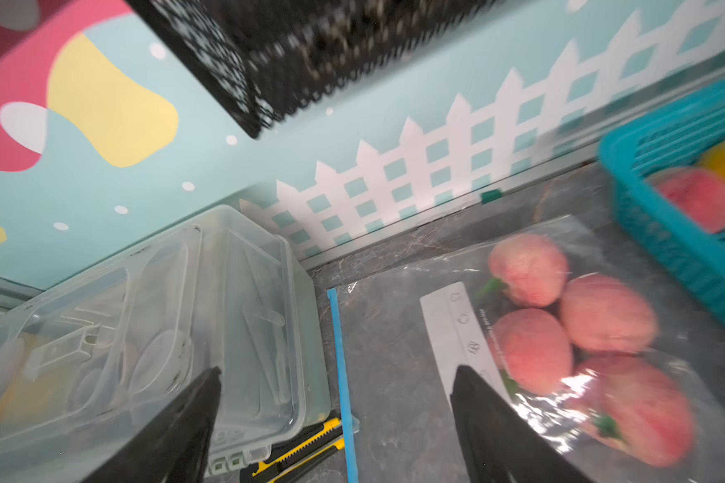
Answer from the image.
In the direction the fingers point, how far is the teal basket at <636, 146> ahead of the jaws (cm)? Just the number.
=> 23.0
Left or right of the claw is the teal basket at <636, 146>?
=> right
From the hand camera, give the teal basket at <636, 146>'s vertical offset from the gripper centerline. Answer in cm.
=> 3.0 up
